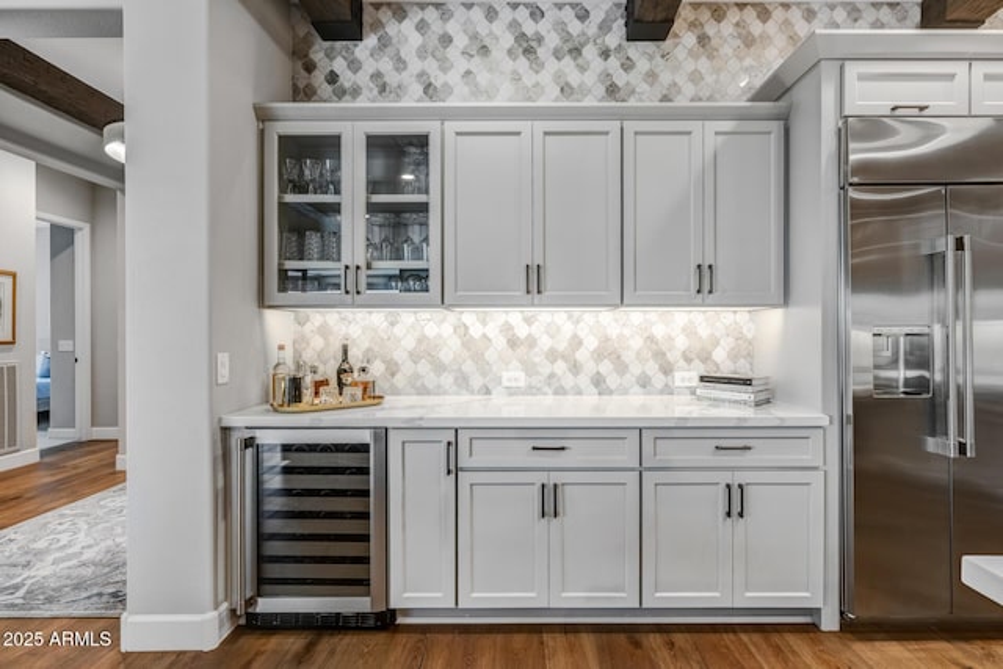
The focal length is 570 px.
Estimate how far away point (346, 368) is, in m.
3.064
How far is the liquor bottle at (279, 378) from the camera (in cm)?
276.0
